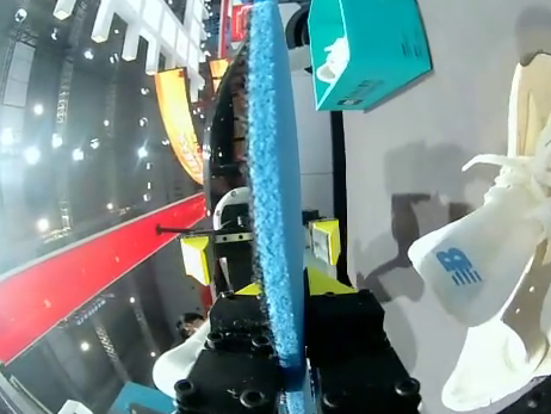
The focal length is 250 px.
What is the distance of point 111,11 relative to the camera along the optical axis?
11.967 ft

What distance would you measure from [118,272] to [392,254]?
5.913 metres

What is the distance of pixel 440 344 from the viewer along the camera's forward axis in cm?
30.9

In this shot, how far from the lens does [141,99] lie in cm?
537.5

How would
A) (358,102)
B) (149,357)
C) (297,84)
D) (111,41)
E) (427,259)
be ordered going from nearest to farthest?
(427,259) < (358,102) < (297,84) < (111,41) < (149,357)

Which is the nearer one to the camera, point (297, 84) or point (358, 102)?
point (358, 102)

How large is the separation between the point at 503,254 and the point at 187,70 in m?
7.379

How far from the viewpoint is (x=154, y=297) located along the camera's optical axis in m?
6.115

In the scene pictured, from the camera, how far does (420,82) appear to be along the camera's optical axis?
1.086ft

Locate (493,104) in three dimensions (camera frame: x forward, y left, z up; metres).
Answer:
(0.184, -0.239, 0.106)

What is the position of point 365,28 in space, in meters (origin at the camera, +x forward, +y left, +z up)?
(0.277, -0.126, 0.253)

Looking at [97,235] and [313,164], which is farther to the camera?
[97,235]

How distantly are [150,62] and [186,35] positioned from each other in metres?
1.433

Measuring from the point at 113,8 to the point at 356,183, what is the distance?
6796 mm

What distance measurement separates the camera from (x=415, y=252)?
119 mm

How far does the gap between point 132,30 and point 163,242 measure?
5649 mm

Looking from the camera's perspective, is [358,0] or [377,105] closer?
[358,0]

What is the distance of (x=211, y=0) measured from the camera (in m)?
5.629

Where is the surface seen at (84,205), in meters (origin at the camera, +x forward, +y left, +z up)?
(4.140, 3.970, -0.114)

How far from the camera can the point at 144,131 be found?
564.9 cm

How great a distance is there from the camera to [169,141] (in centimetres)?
624.7

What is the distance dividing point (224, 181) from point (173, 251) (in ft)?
15.080

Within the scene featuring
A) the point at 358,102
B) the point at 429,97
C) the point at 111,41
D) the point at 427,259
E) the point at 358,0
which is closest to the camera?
the point at 427,259
